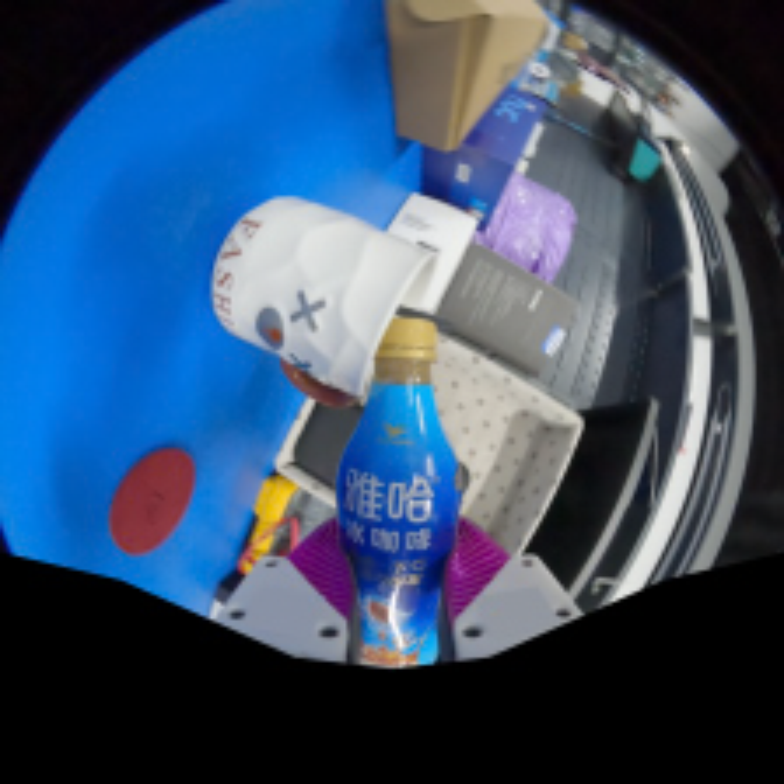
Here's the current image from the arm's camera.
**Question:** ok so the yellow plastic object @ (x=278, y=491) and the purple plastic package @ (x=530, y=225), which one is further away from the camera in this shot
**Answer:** The purple plastic package

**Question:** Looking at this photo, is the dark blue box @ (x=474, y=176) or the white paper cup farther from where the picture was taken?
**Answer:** The dark blue box

